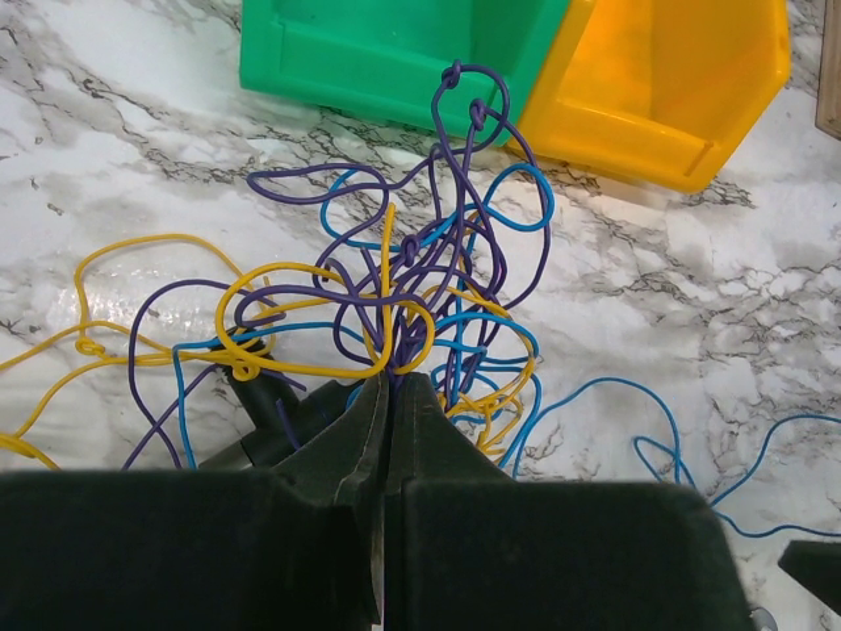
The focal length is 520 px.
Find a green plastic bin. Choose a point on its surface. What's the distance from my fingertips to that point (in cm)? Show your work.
Where the fingertips would meet: at (402, 386), depth ≈ 14.9 cm
Green plastic bin: at (365, 58), depth ≈ 20.6 cm
Ahead = object depth − fingertip depth = 20.6 − 14.9 = 5.7 cm
Right of the fingertips ≈ -1.7 cm
Down from the fingertips ≈ -12.5 cm
Distance = √(ahead² + right² + down²) = √(5.7² + (-1.7)² + (-12.5)²) = 13.8 cm
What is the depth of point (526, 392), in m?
0.262
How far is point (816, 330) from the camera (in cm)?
33.9
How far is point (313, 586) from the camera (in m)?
0.051
